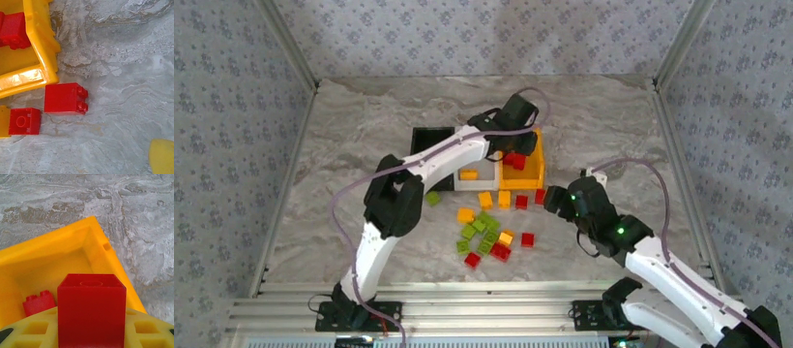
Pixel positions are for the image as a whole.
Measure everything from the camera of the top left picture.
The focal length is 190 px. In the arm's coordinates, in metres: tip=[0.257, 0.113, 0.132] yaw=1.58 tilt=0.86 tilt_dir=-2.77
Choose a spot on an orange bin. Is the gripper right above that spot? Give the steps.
Orange bin: pixel (37, 37)
Spot straight below the gripper: (116, 147)
Offset right in the picture ≈ -0.055 m
Offset up in the picture ≈ 0.106 m
Picture right, in the arm's axes = (cos(yaw), sin(yaw)) = (cos(1.58), sin(1.58)) = (-0.009, 1.000)
Picture up, in the arm's axes = (-sin(yaw), cos(yaw)) = (-1.000, -0.009)
Move = offset right × picture right + offset up × picture up = -0.055 × (-0.009, 1.000) + 0.106 × (-1.000, -0.009) = (-0.106, -0.056) m
Target = tip + move = (0.257, 0.113) + (-0.106, -0.056) = (0.151, 0.057) m
Length of the move = √((-0.106)² + (-0.056)²) = 0.120 m
Lined up (within 0.02 m)? 0.120 ≥ 0.02, so no
